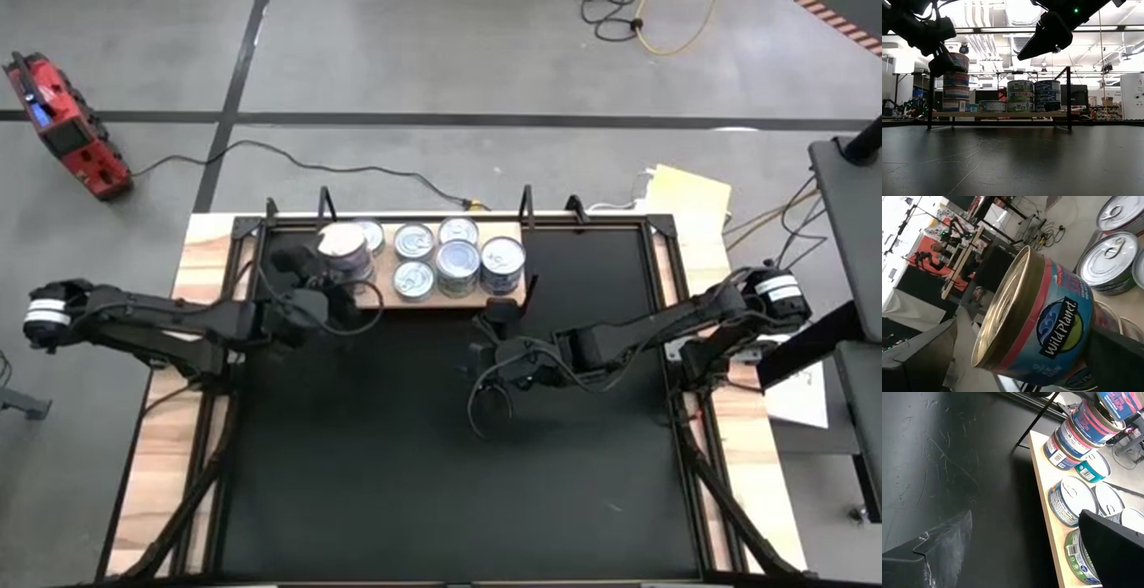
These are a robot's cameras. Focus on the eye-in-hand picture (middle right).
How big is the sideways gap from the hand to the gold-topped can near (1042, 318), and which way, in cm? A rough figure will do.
1 centimeter right
